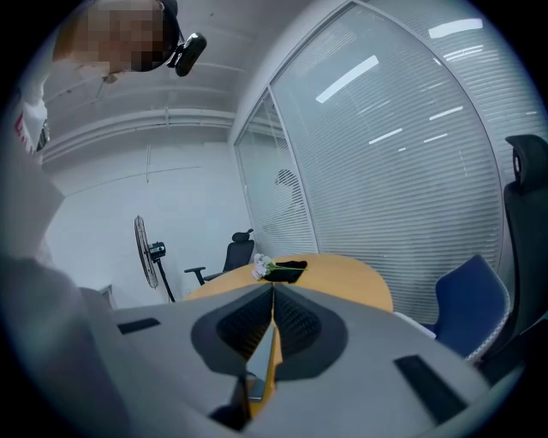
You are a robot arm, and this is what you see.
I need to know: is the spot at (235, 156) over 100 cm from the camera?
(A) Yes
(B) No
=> A
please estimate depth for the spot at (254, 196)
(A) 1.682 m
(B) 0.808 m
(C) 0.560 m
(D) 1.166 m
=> A
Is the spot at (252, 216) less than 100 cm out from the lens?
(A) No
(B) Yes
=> A
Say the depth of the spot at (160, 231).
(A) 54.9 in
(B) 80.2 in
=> A
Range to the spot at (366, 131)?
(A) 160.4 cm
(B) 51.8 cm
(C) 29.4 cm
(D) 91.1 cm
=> B
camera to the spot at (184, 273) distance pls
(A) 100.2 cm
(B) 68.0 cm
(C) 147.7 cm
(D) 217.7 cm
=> C
